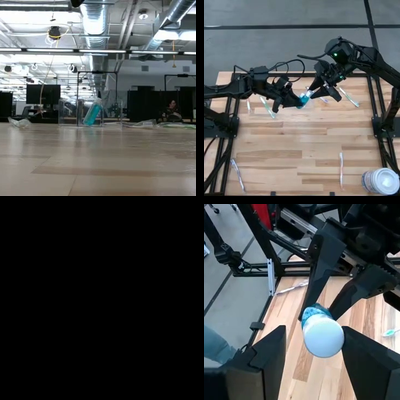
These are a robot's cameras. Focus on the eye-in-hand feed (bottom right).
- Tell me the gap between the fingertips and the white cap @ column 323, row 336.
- around 1.4 centimeters
